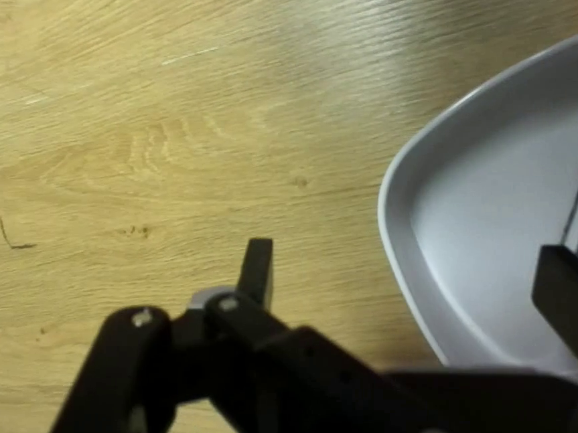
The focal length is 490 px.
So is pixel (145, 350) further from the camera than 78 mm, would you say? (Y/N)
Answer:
Y
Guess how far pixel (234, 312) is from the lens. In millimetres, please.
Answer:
115
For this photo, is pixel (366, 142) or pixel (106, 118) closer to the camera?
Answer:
pixel (366, 142)
